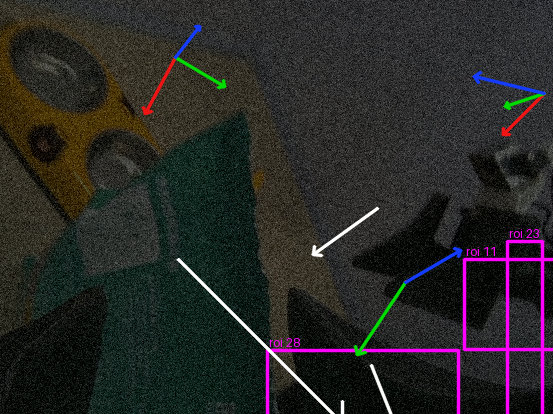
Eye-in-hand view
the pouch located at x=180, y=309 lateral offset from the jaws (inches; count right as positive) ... -0.6
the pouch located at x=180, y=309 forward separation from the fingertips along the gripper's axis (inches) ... 1.7
